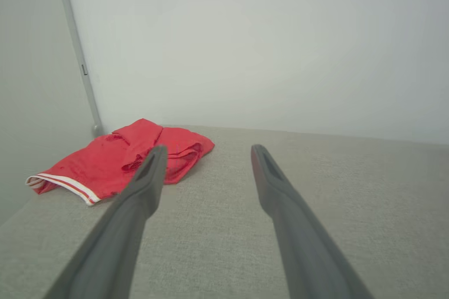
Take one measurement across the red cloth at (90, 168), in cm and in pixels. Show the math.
Physical size ≈ 31.1 cm
Opposite edges: (26, 185), (208, 138)
Apparent size = sqrt((208 - 26)^2 + (185 - 138)^2) = 188 px
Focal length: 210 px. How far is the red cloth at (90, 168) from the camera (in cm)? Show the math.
Distance from the camera = focal length * physical size / apparent size = 210 * 31.1 / 188 = 34.7 cm
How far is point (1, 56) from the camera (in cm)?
47.3
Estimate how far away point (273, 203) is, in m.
0.078
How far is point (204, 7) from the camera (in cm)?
59.2
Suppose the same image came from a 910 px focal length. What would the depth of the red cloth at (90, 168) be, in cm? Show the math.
Distance from the camera = focal length * physical size / apparent size = 910 * 31.1 / 188 = 150.5 cm
